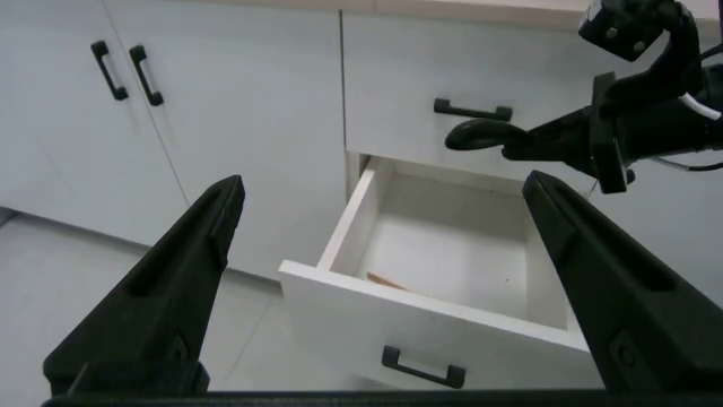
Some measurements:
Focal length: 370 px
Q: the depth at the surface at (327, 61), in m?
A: It's about 0.522 m away.
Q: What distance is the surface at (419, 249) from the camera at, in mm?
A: Looks like 683 mm.
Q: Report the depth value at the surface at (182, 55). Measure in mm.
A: Approximately 583 mm.
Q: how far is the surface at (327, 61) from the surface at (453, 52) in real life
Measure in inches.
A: It's about 6.8 in.
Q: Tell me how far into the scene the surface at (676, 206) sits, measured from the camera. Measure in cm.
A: Estimated at 51.3 cm.
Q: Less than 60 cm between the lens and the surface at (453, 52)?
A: yes
